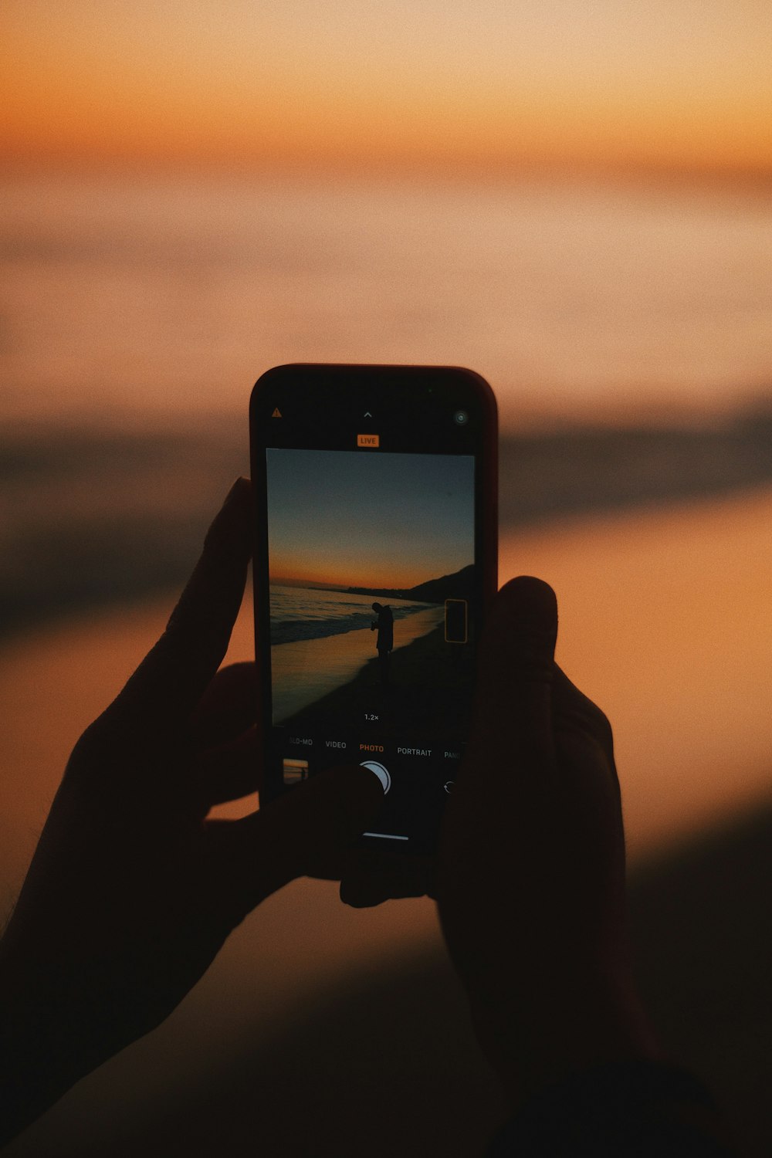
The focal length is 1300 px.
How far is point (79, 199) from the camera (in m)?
0.520
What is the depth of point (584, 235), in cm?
49.4
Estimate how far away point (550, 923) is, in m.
0.319
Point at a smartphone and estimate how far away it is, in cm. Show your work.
Pixel: (372, 577)
Endpoints: (372, 368), (372, 844)
Apparent span = 844 - 368 = 476 px
Physical span: about 14.5 cm
Distance = focal length * physical span / apparent span = 1300 * 14.5 / 476 = 39.6 cm
